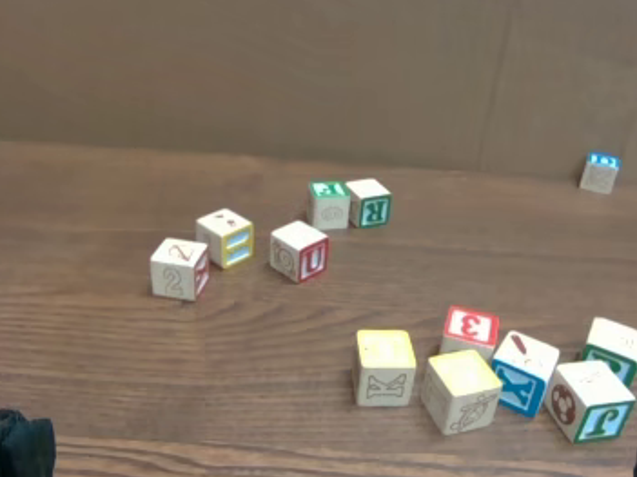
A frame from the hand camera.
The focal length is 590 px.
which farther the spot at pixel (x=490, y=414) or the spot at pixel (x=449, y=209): the spot at pixel (x=449, y=209)
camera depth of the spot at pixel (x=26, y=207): 50.1 cm
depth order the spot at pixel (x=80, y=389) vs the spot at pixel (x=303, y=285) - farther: the spot at pixel (x=303, y=285)
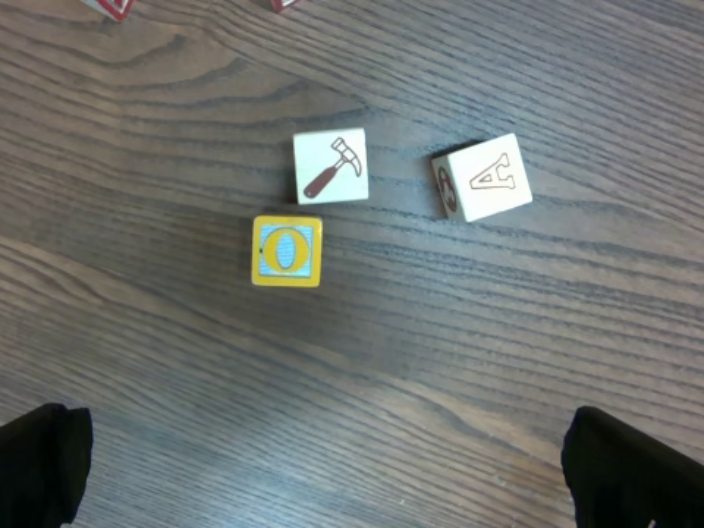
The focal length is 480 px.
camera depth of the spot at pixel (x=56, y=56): 21.5 cm
